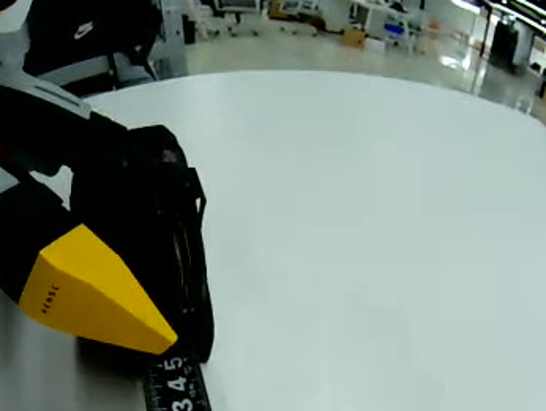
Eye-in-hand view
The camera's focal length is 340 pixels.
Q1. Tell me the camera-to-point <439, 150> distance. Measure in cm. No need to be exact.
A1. 32

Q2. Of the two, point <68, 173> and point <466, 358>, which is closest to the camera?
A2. point <466, 358>

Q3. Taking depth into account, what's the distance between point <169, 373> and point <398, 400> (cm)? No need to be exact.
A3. 11

